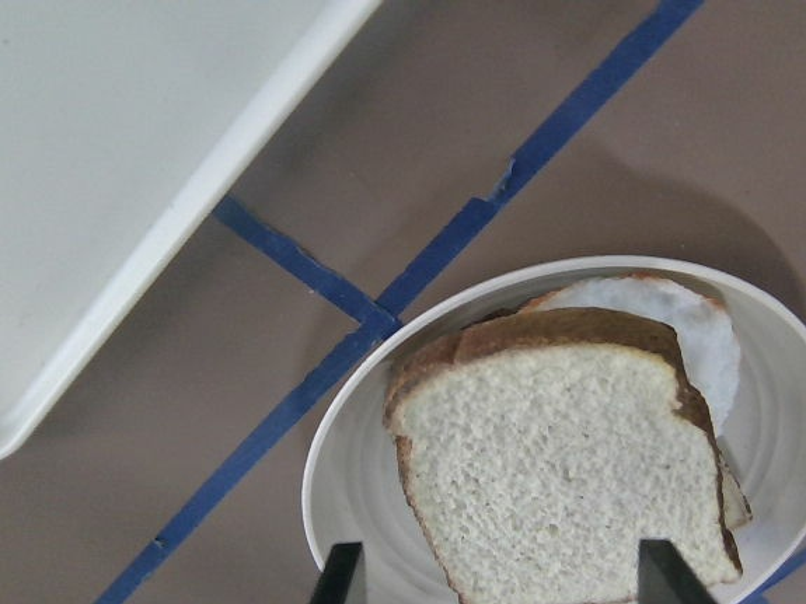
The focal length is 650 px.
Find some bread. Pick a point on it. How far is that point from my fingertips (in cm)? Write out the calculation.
Where the fingertips would meet: at (499, 571), depth ~ 16.0 cm
Bread: at (552, 430), depth ~ 19.7 cm
Forward = object depth - fingertip depth = 19.7 - 16.0 = 3.7 cm
Right of the fingertips ~ 1.9 cm
Down from the fingertips ~ -2.9 cm
Total distance = sqrt(forward**2 + right**2 + down**2) = sqrt(3.7**2 + 1.9**2 + (-2.9)**2) = 5.1 cm
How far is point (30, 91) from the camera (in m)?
0.177
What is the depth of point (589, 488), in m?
0.211
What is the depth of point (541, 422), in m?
0.196
